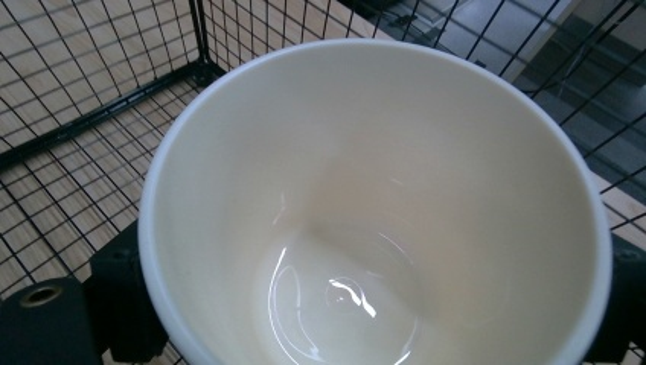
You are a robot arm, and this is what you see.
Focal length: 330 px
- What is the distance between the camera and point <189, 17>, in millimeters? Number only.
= 274
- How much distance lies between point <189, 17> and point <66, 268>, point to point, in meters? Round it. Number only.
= 0.21
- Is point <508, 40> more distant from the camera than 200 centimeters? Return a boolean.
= false
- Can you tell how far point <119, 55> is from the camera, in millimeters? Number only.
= 240
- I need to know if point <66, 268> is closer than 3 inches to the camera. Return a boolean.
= false
